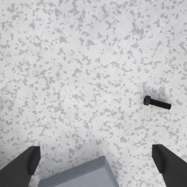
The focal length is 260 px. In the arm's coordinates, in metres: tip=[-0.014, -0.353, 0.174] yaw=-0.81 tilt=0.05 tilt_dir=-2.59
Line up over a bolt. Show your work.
Bolt: pixel (156, 102)
Going straight down, the gripper lands at: (96, 104)
Error right in the image: about 0.056 m
Error up in the image: about 0.002 m
Image right, in the arm's axes = (cos(yaw), sin(yaw)) = (cos(-0.81), sin(-0.81)) = (0.689, -0.724)
Image up, in the arm's axes = (-sin(yaw), cos(yaw)) = (0.724, 0.689)
Move = error right * image right + error up * image up = 0.056 * (0.689, -0.724) + 0.002 * (0.724, 0.689) = (0.040, -0.039) m
New position = tip + move = (-0.014, -0.353) + (0.040, -0.039) = (0.026, -0.392) m
Length of the move = sqrt(0.040^2 + (-0.039)^2) = 0.056 m
Already lined up (within 0.02 m)? 0.056 >= 0.02, so no
